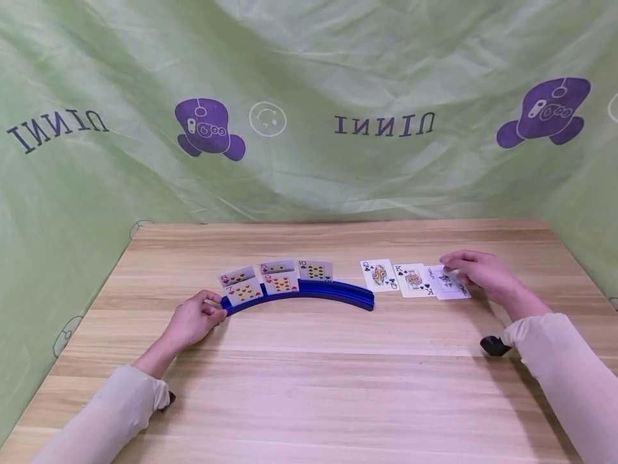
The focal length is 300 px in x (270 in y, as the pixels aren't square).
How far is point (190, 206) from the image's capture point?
0.733m

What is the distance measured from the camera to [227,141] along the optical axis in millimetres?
578

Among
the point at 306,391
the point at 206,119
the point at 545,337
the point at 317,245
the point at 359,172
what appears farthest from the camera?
the point at 317,245

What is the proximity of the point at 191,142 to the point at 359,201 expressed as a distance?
38.6cm

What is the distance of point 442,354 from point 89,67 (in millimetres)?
803

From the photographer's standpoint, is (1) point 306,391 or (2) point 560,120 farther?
(2) point 560,120

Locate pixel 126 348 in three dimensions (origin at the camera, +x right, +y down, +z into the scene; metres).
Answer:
(-0.339, 0.240, 0.539)

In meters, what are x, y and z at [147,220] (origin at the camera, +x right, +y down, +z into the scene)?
(-0.428, -0.034, 0.772)

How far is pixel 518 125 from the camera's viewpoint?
0.574 meters

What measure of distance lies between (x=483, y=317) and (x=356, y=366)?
0.829 feet

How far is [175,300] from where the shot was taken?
61.4 cm

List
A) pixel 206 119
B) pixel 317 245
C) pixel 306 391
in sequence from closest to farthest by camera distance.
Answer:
pixel 306 391
pixel 206 119
pixel 317 245

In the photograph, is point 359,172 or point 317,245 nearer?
point 359,172

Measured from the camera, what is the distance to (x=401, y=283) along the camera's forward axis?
2.040 feet

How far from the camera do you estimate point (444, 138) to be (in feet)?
1.925

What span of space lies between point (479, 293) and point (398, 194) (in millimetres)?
275

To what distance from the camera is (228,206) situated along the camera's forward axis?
28.72 inches

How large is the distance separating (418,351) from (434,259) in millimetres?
232

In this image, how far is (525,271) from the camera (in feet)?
2.024

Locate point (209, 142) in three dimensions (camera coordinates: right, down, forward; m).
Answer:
(-0.196, -0.194, 0.578)

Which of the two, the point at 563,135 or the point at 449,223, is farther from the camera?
the point at 449,223

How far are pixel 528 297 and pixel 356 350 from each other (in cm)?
27.7

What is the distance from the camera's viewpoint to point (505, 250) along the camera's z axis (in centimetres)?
65.6
